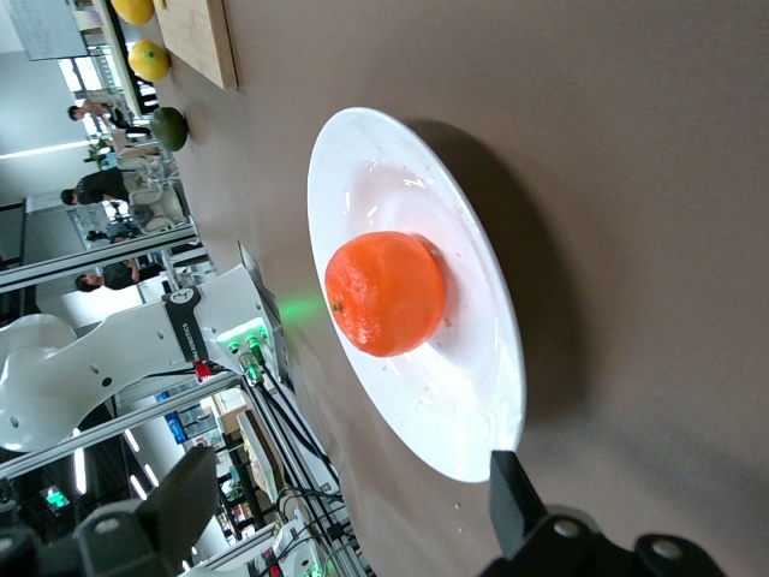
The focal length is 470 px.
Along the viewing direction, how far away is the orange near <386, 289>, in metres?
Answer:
0.24
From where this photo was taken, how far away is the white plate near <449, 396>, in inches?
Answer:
11
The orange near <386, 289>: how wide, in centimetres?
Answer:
6
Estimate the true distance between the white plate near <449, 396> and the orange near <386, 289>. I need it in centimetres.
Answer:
9
